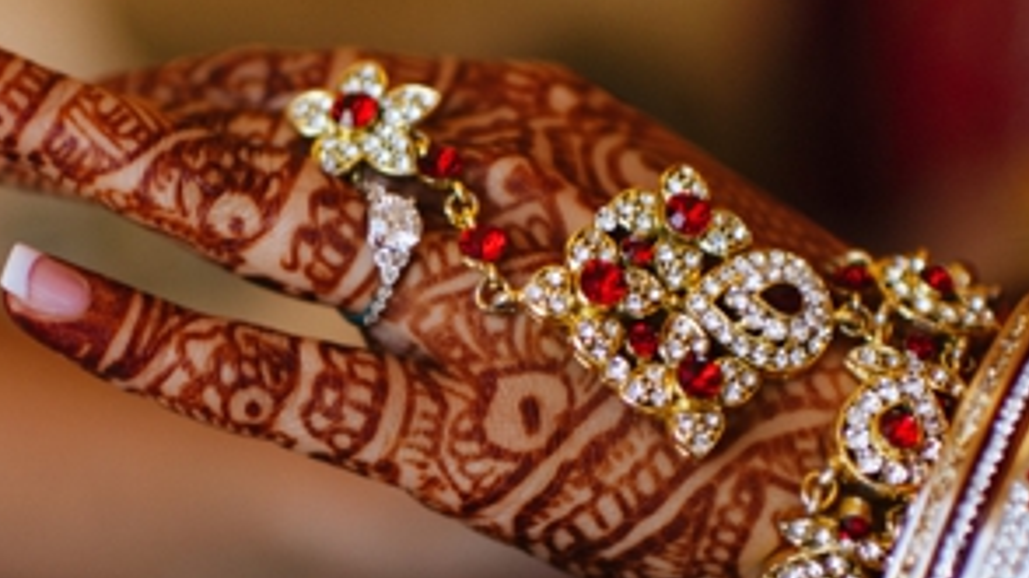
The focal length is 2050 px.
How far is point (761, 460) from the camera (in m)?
0.272
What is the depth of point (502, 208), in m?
0.276
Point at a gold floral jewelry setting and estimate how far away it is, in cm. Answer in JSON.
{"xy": [701, 334], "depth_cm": 26.8}
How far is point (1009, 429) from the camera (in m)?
0.258
